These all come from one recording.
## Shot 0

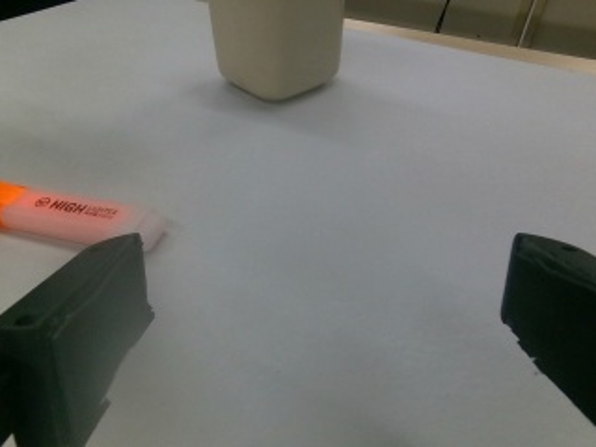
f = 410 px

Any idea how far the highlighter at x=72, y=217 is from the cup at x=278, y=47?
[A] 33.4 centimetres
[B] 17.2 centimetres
B
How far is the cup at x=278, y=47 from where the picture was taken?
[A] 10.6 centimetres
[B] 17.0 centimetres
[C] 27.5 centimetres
C
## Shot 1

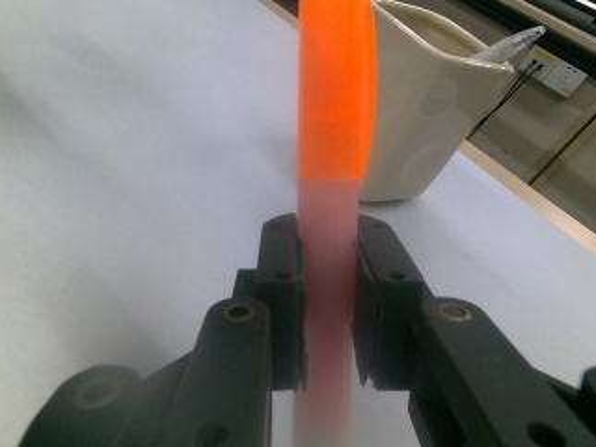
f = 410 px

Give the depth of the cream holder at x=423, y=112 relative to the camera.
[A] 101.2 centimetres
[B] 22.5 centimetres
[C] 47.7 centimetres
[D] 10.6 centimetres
B
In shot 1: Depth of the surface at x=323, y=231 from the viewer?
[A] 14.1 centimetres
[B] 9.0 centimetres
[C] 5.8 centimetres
B
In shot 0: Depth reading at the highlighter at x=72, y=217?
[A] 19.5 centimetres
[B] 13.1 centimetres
A
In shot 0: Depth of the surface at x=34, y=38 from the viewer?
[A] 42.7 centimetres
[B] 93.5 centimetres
A
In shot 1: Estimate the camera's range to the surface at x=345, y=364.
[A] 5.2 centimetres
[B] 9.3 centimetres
B
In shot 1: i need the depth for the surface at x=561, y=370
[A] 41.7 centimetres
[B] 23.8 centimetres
B
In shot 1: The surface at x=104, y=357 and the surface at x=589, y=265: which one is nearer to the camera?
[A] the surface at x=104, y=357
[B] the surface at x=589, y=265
A
